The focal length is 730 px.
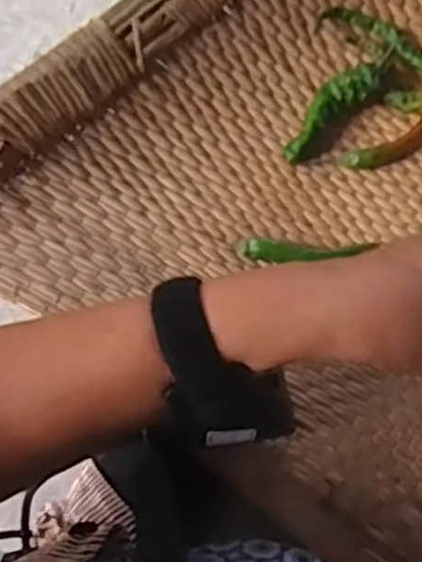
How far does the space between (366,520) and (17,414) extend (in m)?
0.181

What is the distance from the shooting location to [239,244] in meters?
0.440

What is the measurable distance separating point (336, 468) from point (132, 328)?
14.7 cm

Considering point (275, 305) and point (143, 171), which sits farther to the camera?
point (143, 171)

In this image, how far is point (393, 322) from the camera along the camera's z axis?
29.2 centimetres

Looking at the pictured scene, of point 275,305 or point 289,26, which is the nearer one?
point 275,305

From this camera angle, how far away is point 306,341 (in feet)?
0.962

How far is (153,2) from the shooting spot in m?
0.453

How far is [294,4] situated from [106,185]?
0.571 ft

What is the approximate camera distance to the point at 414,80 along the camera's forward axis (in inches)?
19.28

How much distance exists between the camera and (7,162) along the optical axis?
17.04 inches

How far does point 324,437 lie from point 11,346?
17.0 cm

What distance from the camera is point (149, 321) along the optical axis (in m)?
0.300

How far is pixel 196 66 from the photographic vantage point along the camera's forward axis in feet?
1.563

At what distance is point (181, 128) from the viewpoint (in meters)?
0.474

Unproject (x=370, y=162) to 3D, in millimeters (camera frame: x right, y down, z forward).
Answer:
(102, -76, 461)

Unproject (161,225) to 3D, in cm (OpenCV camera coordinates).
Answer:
(-2.9, -3.3, 45.0)

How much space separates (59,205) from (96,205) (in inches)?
0.83

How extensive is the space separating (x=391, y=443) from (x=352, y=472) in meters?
0.028

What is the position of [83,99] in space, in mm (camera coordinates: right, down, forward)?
(-73, -106, 446)
